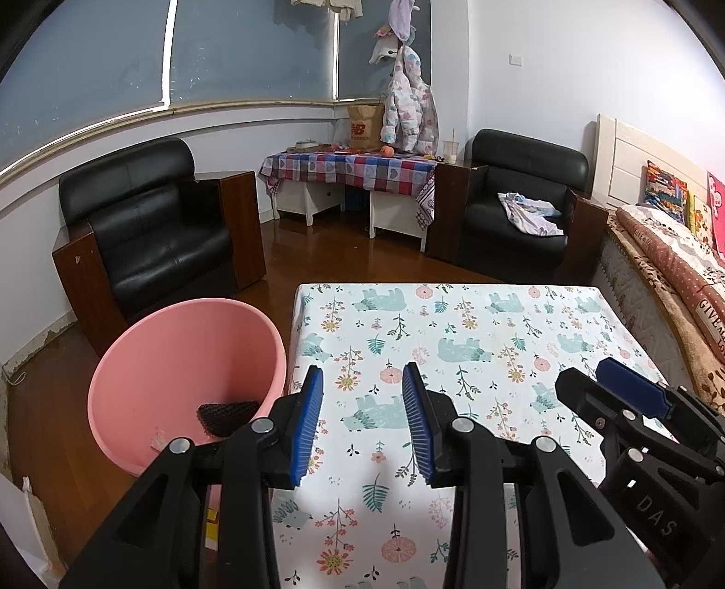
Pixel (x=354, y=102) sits 205.6 cm from the camera.
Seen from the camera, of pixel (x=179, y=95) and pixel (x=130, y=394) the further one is pixel (x=179, y=95).
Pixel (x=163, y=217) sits 110.7 cm from the camera.
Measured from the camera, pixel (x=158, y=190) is 109.5 cm away.
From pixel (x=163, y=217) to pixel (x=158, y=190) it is 16.1 cm.
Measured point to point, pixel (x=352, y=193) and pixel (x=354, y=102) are 86.6 cm apart.
